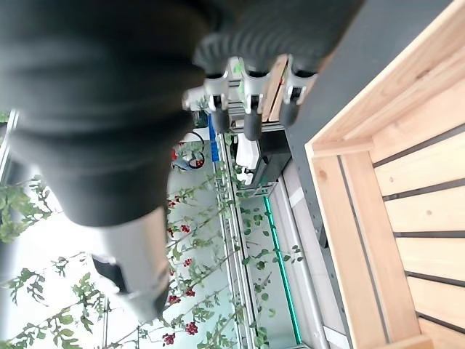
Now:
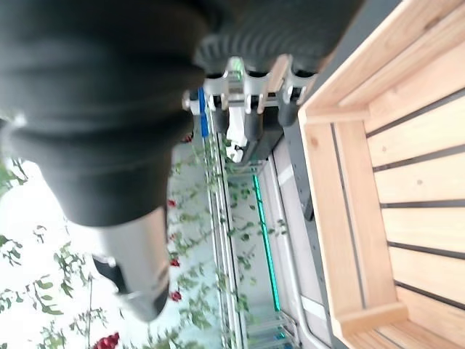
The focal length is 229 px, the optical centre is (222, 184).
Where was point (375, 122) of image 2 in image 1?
[381, 153]
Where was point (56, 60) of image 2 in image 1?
on the gripper
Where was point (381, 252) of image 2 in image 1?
[400, 282]
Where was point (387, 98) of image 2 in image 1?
[389, 132]
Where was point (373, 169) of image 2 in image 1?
[383, 198]
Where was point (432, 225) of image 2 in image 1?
[446, 255]
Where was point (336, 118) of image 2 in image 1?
[342, 151]
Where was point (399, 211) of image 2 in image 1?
[413, 241]
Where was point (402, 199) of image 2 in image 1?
[415, 229]
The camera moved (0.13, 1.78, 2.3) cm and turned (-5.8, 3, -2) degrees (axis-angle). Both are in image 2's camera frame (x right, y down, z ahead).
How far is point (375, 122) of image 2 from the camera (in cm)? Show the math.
Match in image 1: (381, 153)
Lens distortion: small
Corrected for the turn = (381, 153) rotated by (5.8, -3, 2) degrees = (368, 136)
Parallax in y = 136 - 122 = 14 px
Pixels from centre = 136 - 184 = -48 px
Depth = (focal length · move down - pixels from centre · move ahead) / parallax = (229 · 1.78 - (-48) · 2.3) / 14 = (407.62 - (-110.4)) / 14 = 518.02 / 14 = 37.0 cm
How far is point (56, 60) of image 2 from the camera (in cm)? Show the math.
Match in image 1: it moves with the camera, so can't triangulate
Depth by eye ≈ 4.4 cm
